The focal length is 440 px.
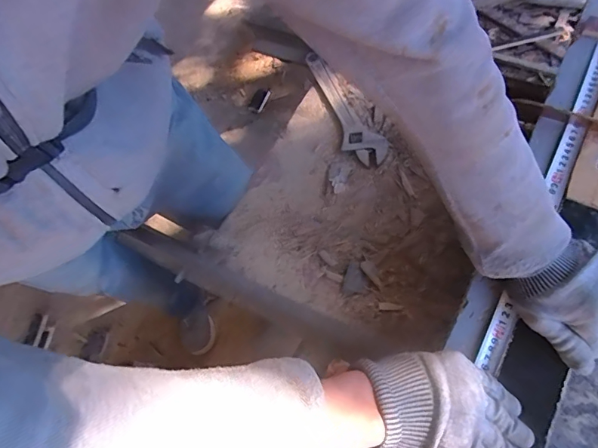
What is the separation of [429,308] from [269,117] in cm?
129.7

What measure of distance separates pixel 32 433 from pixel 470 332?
38.6 centimetres

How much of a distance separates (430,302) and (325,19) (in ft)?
1.341

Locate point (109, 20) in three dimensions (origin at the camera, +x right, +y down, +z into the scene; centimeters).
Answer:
(-12.6, -13.5, 30.8)

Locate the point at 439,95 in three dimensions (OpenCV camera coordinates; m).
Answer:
(0.106, -0.098, 0.329)

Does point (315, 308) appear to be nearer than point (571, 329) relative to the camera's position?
No

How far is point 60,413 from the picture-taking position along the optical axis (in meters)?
0.231

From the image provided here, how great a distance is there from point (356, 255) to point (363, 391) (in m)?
0.320

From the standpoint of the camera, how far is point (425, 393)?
35.8cm

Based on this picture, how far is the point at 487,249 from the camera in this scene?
1.390ft

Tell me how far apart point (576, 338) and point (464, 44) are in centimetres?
29.9

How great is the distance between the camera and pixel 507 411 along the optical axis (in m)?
0.397

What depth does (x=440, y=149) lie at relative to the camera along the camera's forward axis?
0.375 m

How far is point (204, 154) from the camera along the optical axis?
657 millimetres

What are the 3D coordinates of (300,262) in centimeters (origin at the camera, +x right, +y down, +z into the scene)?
(0.2, 5.8, 66.2)

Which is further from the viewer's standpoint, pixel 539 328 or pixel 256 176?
pixel 256 176

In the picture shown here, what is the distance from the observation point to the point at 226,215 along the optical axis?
0.753 metres

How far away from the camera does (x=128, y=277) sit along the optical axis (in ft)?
2.892

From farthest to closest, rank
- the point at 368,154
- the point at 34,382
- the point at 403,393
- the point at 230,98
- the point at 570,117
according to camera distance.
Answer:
the point at 230,98
the point at 368,154
the point at 570,117
the point at 403,393
the point at 34,382

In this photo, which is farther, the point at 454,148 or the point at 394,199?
the point at 394,199

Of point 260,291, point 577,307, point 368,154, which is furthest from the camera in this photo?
point 368,154

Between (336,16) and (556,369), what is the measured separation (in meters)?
0.390

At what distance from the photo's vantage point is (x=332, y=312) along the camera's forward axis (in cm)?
61.2
